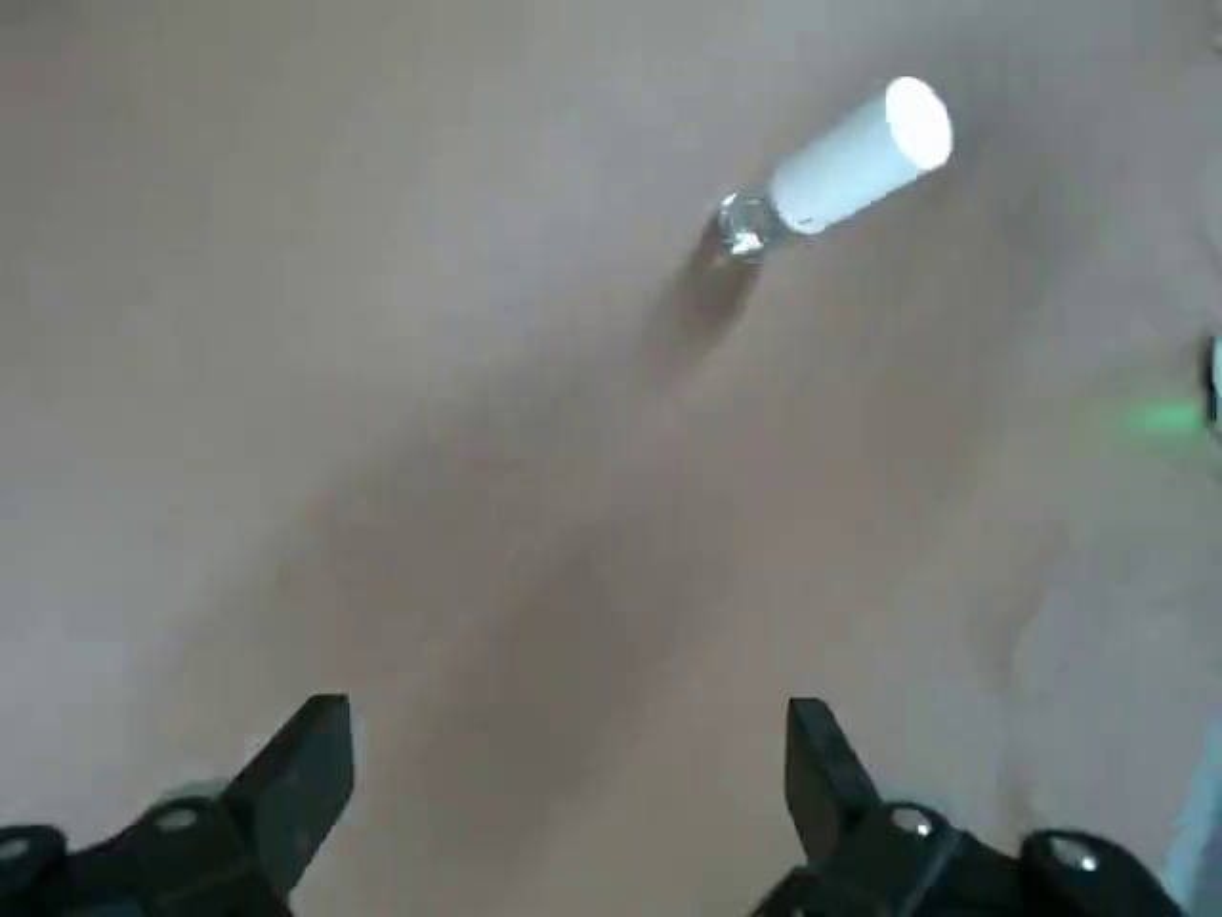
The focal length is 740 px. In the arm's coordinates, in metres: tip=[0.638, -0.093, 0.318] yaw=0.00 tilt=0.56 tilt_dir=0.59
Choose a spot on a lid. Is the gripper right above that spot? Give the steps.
Lid: at (869, 146)
Going straight down, the gripper lands at: (357, 639)
Error right in the image ~ 0.270 m
Error up in the image ~ 0.304 m
Image right, in the arm's axes = (cos(yaw), sin(yaw)) = (cos(0.00), sin(0.00)) = (1.000, 0.000)
Image up, in the arm's axes = (-sin(yaw), cos(yaw)) = (0.000, 1.000)
Move = error right * image right + error up * image up = 0.270 * (1.000, 0.000) + 0.304 * (0.000, 1.000) = (0.270, 0.304) m
Target = tip + move = (0.638, -0.093) + (0.270, 0.304) = (0.908, 0.211) m
Length of the move = sqrt(0.270**2 + 0.304**2) = 0.407 m
Lined up (within 0.02 m)? 0.407 >= 0.02, so no
